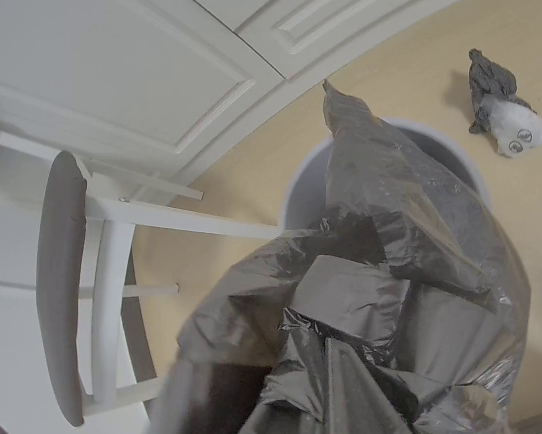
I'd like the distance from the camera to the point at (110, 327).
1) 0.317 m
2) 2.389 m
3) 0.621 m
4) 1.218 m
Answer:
1
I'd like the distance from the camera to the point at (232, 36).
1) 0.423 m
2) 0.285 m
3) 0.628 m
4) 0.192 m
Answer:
1
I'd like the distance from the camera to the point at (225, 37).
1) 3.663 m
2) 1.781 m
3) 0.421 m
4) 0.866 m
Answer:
3
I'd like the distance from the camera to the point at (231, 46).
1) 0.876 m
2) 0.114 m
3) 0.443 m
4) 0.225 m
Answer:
3
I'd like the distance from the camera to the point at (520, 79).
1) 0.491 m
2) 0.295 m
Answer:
2
